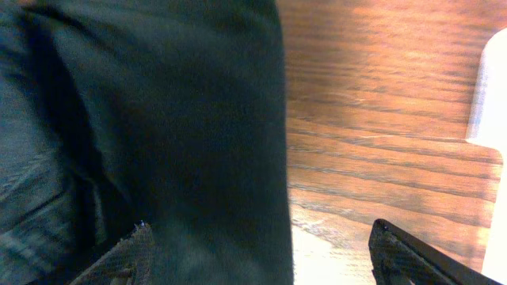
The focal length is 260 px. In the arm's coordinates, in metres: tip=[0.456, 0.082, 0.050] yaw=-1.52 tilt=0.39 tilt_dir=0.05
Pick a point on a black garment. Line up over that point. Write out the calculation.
Black garment: at (143, 78)
Going straight down, the gripper lands at: (253, 193)
Offset right in the picture: about -0.065 m
Offset up in the picture: about 0.066 m
Picture right, in the arm's axes = (cos(yaw), sin(yaw)) = (cos(-1.52), sin(-1.52)) = (0.051, -0.999)
Picture up, in the arm's axes = (-sin(yaw), cos(yaw)) = (0.999, 0.051)
Move = offset right * picture right + offset up * picture up = -0.065 * (0.051, -0.999) + 0.066 * (0.999, 0.051) = (0.063, 0.068) m
Goal = tip + move = (0.456, 0.082) + (0.063, 0.068) = (0.519, 0.150) m
Distance to move = sqrt(0.063^2 + 0.068^2) = 0.093 m
Lined up already (within 0.02 m)? 0.093 >= 0.02, so no
